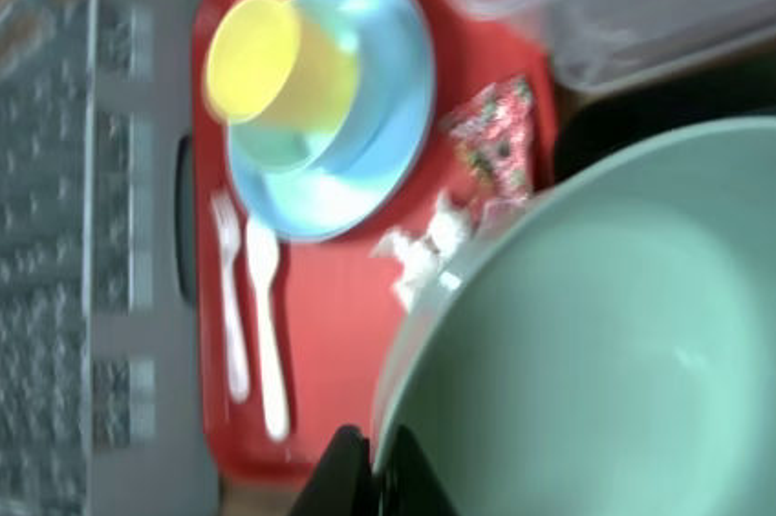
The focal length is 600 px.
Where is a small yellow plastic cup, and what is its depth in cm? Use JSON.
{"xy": [279, 70], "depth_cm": 32.9}
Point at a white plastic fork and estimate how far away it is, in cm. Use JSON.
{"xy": [262, 253], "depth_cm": 43.9}
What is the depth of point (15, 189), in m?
0.61
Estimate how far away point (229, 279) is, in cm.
45.8
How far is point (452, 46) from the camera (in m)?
0.36
